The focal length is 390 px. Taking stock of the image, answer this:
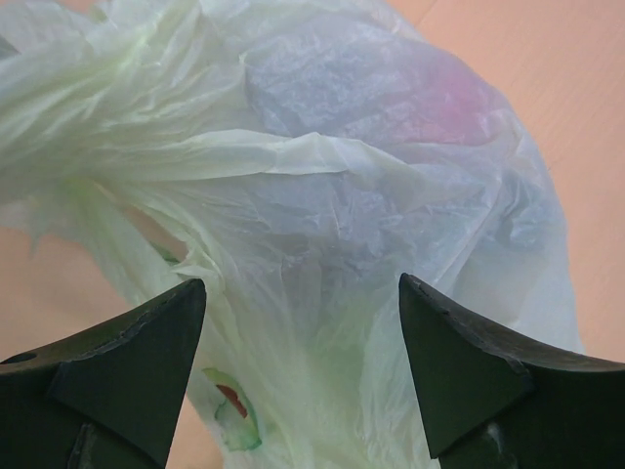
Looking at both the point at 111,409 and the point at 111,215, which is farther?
the point at 111,215

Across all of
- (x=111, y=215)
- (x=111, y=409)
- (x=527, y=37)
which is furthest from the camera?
(x=527, y=37)

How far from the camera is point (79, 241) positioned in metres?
0.22

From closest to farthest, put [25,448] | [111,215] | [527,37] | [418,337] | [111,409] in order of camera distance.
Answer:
[25,448] < [111,409] < [418,337] < [111,215] < [527,37]

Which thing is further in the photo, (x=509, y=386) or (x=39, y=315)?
(x=39, y=315)

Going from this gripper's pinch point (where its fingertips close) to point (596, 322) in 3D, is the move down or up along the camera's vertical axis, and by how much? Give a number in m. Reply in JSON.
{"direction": "down", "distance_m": 0.044}

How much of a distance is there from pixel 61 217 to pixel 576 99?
1.128ft

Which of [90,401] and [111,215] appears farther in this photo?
[111,215]

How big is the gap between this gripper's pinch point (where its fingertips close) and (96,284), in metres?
0.16

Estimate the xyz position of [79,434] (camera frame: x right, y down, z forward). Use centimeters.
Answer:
(-4.4, 3.7, 7.1)

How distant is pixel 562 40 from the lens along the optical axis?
26.4cm

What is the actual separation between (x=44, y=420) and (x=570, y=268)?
0.31 m

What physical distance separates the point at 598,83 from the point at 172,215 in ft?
0.98

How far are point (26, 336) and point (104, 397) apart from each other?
0.701 ft

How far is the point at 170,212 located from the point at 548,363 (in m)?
0.19

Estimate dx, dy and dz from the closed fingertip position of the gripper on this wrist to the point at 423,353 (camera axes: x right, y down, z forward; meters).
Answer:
(0.039, 0.016, -0.031)

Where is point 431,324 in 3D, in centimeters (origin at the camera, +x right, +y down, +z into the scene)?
(3.3, 2.5, 11.0)

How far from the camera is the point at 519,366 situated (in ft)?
0.21

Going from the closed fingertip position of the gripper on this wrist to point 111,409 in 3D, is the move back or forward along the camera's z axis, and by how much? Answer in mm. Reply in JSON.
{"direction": "back", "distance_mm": 67}

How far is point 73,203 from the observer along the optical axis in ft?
0.70

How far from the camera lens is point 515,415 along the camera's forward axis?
6.4 cm

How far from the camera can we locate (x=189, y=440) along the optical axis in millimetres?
257

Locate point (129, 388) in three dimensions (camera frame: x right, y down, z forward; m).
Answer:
(-0.043, 0.035, 0.089)

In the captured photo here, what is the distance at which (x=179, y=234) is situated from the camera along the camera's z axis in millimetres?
217

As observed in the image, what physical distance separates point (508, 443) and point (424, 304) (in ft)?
0.17

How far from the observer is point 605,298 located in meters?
0.28

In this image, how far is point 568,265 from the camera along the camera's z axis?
0.28 m
